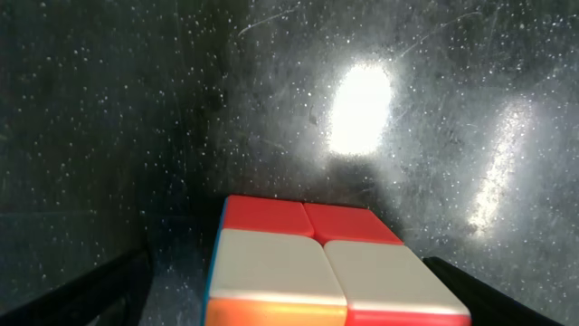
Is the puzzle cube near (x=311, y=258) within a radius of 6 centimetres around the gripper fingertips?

yes

